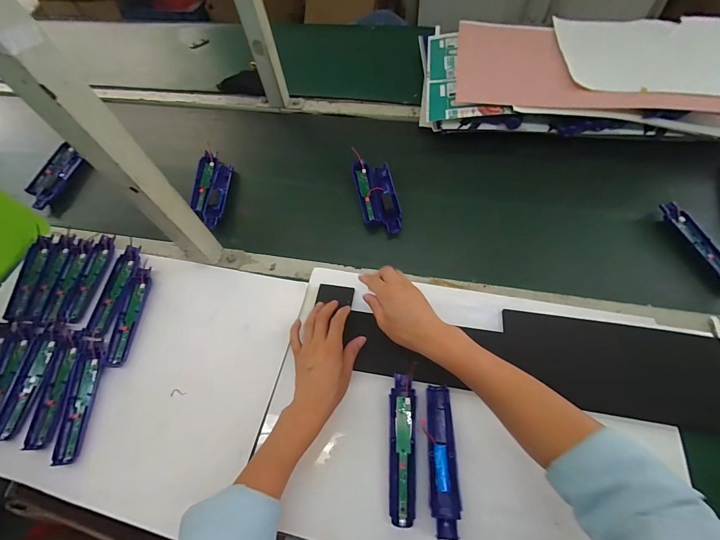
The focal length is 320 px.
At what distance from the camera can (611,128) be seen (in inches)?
25.36

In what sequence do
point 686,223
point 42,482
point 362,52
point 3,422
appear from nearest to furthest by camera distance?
1. point 42,482
2. point 3,422
3. point 686,223
4. point 362,52

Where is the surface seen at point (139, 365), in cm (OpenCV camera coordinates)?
(-34.6, 15.0, 50.3)

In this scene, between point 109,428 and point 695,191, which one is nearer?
point 109,428

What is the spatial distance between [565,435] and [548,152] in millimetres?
575

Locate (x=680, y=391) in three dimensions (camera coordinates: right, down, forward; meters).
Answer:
(0.487, 0.185, 0.487)

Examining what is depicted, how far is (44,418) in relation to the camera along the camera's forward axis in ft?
1.515

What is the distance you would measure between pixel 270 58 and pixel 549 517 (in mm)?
929

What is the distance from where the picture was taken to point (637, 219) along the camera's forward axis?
0.589 meters

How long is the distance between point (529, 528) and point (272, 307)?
0.451m

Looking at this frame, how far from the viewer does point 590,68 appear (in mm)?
813

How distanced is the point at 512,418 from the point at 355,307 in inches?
10.64

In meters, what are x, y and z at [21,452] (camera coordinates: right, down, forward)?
(-0.463, 0.249, 0.438)

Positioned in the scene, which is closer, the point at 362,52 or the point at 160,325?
the point at 160,325

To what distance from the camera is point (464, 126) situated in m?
0.675

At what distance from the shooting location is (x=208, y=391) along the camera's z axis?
477mm

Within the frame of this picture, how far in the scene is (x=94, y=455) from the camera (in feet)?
1.451

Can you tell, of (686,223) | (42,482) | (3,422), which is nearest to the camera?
(42,482)

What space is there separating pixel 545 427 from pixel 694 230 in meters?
0.512

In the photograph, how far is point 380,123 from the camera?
73.1 centimetres

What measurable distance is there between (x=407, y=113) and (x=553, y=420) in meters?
0.687

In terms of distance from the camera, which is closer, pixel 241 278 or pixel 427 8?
pixel 241 278

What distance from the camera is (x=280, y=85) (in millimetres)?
760
